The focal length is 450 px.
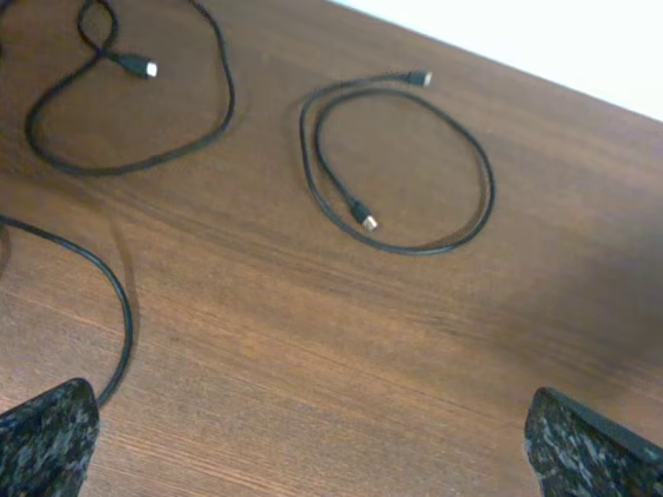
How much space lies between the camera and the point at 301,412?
0.36 m

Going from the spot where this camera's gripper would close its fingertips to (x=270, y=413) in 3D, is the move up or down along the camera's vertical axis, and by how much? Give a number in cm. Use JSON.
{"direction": "down", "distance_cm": 9.7}

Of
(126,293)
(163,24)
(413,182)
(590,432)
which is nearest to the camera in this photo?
(590,432)

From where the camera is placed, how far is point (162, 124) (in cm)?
46.5

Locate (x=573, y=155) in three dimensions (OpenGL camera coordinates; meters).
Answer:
(0.304, 0.117, -0.566)

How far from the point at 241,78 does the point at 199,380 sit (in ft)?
1.13

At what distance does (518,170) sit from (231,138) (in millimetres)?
334

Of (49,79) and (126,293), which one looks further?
(49,79)

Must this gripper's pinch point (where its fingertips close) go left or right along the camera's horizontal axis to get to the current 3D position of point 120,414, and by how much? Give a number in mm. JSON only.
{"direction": "left", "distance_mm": 155}

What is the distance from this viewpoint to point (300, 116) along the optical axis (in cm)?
49.6

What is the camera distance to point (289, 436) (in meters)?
0.35

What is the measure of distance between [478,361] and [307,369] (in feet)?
0.52

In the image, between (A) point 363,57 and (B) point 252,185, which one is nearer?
(B) point 252,185

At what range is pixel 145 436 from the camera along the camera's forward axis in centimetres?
32.8

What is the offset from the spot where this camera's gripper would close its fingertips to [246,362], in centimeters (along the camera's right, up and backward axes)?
(-6.7, -6.0, -27.3)

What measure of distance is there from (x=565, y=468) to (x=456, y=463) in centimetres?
31.3

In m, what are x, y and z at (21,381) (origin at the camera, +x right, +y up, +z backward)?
(-0.233, -0.100, -0.328)

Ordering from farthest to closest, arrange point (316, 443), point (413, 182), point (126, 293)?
point (413, 182), point (126, 293), point (316, 443)

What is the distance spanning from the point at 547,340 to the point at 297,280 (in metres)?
0.25

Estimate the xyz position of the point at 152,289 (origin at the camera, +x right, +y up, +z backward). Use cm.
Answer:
(-15.4, -3.5, -38.1)

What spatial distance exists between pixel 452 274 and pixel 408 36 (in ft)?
1.17

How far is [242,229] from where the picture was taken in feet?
1.40

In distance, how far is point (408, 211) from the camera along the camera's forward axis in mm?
473

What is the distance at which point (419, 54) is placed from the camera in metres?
0.60

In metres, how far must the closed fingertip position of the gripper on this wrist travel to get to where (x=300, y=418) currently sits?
0.28

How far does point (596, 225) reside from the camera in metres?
0.52

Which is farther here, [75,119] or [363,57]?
[363,57]
